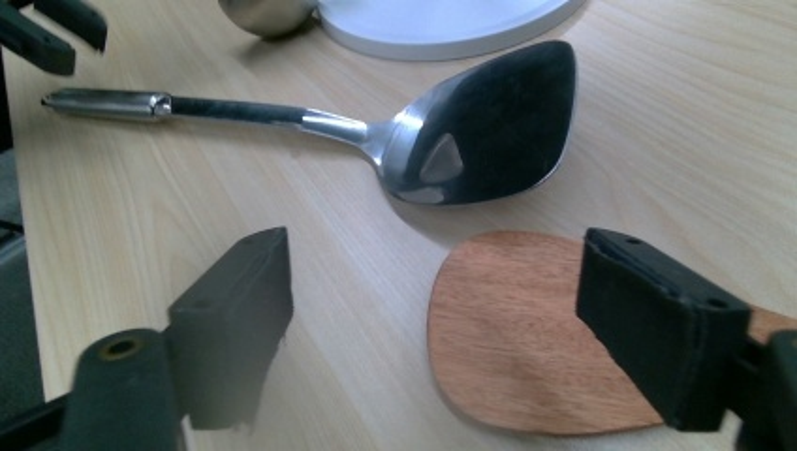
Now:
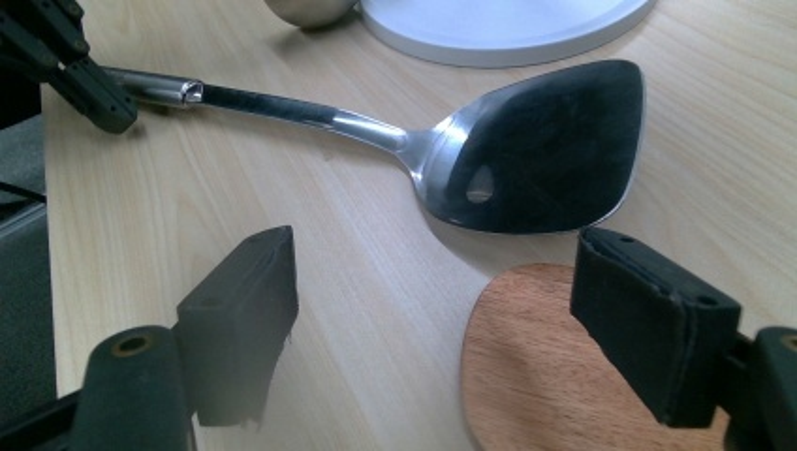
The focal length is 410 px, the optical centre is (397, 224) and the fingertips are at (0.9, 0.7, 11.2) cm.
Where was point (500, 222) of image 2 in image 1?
[456, 196]
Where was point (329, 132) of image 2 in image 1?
[296, 131]
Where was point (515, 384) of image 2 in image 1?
[478, 340]
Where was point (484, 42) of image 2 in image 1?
[436, 36]
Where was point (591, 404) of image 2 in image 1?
[547, 352]
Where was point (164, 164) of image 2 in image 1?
[137, 175]
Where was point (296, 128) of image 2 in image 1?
[264, 130]
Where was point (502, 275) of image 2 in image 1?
[461, 244]
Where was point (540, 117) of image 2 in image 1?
[488, 99]
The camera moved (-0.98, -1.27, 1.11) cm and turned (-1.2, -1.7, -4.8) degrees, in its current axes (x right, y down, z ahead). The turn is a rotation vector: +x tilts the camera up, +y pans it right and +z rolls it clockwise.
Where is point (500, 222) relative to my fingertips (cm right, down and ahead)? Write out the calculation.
Match in image 1: (456, 196)
Lens distortion: small
With the camera's turn undone = (456, 196) rotated by (1.2, 1.7, 4.8) degrees = (471, 193)
Parallax in x = 471 - 500 = -29 px
Pixels from centre = 471 - 397 = 74 px
Depth = (focal length * move right - pixels from centre * move ahead) / parallax = (410 * (-0.98) - 74 * 1.11) / (-29) = (-401.8 - 82.14) / (-29) = -483.94 / (-29) = 16.7 cm
Right of the camera = (x - centre x) * depth / focal length = (500 - 397) * 16.7 / 410 = 4.2 cm
Down from the camera = (y - centre y) * depth / focal length = (222 - 224) * 16.7 / 410 = -0.1 cm
From the fingertips = (right, down, depth) - fingertips = (4.2, -0.1, 16.7) - (0.9, 0.7, 11.2) = (3.3, -0.8, 5.5) cm
Between the fingers? no
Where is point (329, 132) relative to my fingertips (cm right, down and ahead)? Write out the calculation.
Match in image 1: (296, 131)
Lens distortion: small
With the camera's turn undone = (296, 131) rotated by (1.2, 1.7, 4.8) degrees = (317, 115)
Parallax in y = 115 - 132 = -17 px
Pixels from centre = 115 - 224 = -109 px
Depth = (focal length * move down - pixels from centre * move ahead) / parallax = (410 * (-1.27) - (-109) * 1.11) / (-17) = (-520.7 - (-120.99)) / (-17) = -399.71 / (-17) = 23.5 cm
Right of the camera = (x - centre x) * depth / focal length = (329 - 397) * 23.5 / 410 = -3.9 cm
Down from the camera = (y - centre y) * depth / focal length = (132 - 224) * 23.5 / 410 = -5.3 cm
From the fingertips = (right, down, depth) - fingertips = (-3.9, -5.3, 23.5) - (0.9, 0.7, 11.2) = (-4.8, -6.0, 12.3) cm
Between the fingers? no
